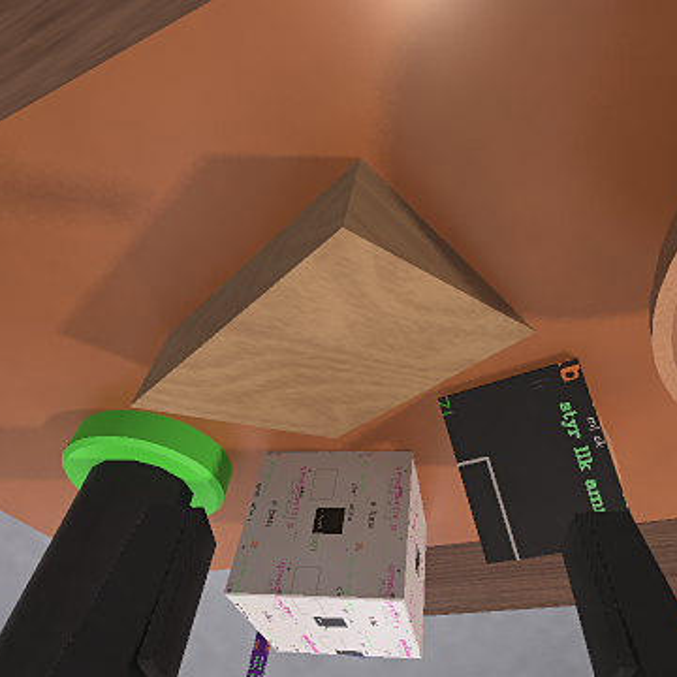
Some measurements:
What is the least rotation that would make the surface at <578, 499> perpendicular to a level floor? 41°
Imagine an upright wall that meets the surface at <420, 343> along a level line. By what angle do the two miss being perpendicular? 22°
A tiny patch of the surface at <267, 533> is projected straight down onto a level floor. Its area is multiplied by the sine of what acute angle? 0°
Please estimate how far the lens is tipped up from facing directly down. 46°
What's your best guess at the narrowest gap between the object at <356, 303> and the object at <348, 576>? 1 centimetre
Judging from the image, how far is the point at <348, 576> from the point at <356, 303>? 14 centimetres
